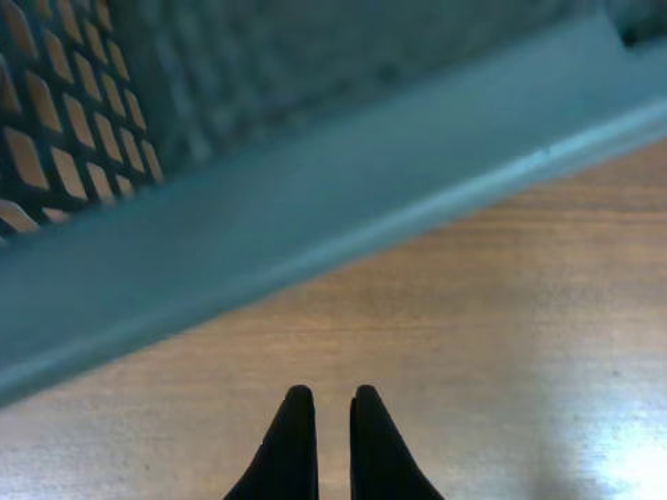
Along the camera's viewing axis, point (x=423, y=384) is 31.7 cm out.
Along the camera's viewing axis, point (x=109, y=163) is 22.8 cm out.
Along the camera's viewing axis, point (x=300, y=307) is 32.5 cm out.
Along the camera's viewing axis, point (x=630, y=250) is 32.5 cm out.
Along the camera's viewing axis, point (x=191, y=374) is 32.1 cm out.
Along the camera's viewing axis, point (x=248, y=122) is 31.2 cm out.
